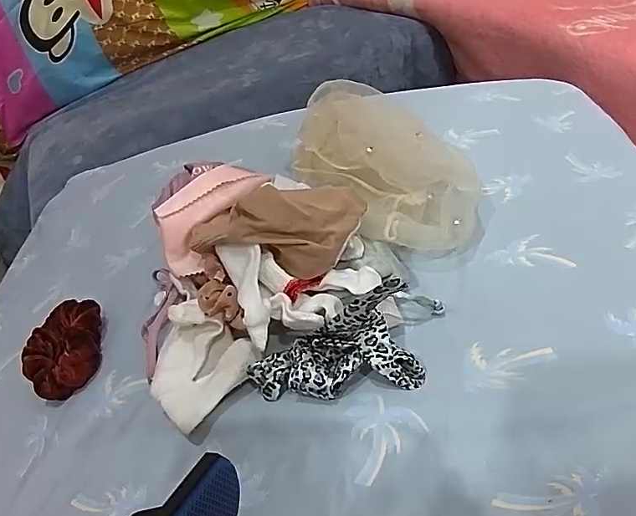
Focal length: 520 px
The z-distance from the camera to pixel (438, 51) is 83 cm.
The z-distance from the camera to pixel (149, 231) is 47 cm.
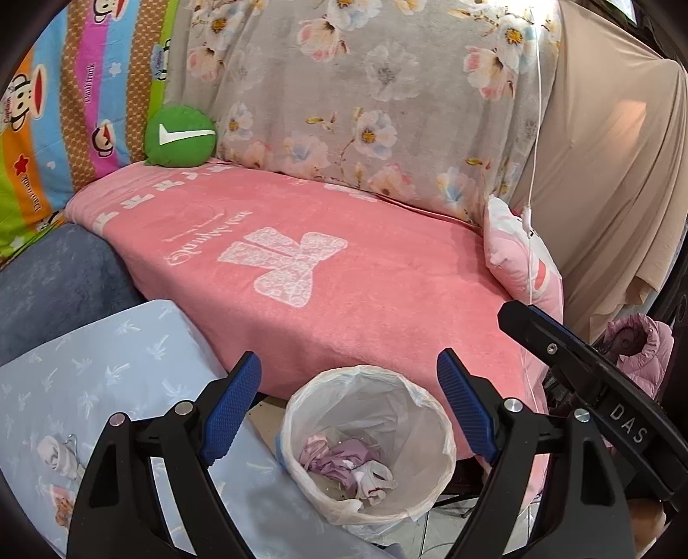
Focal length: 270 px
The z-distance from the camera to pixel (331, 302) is 48 cm.
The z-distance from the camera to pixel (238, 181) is 85 cm.
